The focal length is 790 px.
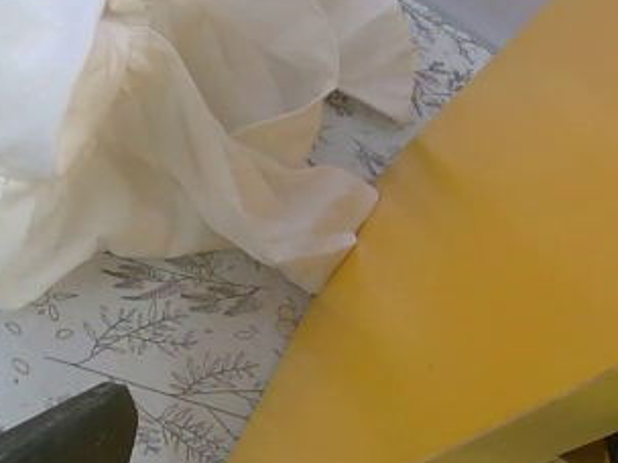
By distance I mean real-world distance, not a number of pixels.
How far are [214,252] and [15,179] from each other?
0.352 feet

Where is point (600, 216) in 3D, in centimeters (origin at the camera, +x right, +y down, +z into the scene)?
(5.8, -0.3, 15.3)

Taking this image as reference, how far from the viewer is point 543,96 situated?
0.243 metres

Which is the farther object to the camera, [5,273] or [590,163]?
[5,273]

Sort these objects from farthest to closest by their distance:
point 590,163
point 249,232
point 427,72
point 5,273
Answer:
1. point 427,72
2. point 249,232
3. point 5,273
4. point 590,163

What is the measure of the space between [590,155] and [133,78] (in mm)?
184

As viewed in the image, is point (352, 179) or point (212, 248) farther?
point (352, 179)

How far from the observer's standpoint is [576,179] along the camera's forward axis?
176mm

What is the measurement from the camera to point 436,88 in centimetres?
49.9

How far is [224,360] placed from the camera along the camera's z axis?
0.332 metres

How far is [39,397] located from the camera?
290 millimetres

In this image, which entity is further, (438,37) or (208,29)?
(438,37)

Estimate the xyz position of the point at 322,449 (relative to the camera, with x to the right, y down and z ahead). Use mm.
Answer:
(4, 61, 215)

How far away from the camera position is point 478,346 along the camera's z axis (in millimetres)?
164

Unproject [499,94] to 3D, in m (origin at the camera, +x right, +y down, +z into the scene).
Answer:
(0.071, -0.051, 0.295)

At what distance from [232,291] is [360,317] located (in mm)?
98

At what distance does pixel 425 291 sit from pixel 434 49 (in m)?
0.329

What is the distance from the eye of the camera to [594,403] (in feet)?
0.392

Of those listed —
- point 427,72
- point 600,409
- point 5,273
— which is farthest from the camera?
point 427,72

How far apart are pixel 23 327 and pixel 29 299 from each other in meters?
0.012

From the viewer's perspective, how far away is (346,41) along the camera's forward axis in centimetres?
42.7

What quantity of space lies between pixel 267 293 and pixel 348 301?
66mm

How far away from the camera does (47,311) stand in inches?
12.10
